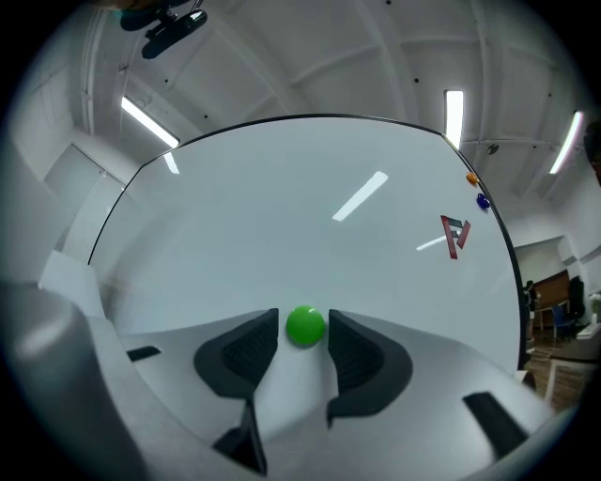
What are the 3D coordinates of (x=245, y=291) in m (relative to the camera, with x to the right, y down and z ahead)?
(-0.053, 0.048, 0.123)

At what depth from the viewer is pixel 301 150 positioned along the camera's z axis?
217mm

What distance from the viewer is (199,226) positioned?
0.166 meters

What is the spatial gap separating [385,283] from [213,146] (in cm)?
44.7

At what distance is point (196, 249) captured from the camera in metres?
0.151

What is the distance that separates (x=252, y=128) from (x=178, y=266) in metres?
0.366

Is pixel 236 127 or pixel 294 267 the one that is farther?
pixel 236 127

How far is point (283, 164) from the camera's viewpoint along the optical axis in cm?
20.2

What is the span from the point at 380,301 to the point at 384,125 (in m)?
0.377

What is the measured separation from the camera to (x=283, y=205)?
0.539ft

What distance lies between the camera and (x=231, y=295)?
0.123 meters

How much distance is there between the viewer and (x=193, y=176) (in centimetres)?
23.1

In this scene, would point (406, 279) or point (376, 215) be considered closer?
point (406, 279)

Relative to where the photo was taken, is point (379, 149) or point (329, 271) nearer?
point (329, 271)

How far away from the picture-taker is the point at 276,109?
1760 millimetres

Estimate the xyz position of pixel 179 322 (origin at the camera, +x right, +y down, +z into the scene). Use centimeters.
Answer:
(-13.3, 9.0, 11.2)

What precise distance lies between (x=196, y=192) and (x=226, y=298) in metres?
0.194

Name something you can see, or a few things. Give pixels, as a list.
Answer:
- orange magnet (470, 177)
- blue magnet (483, 200)
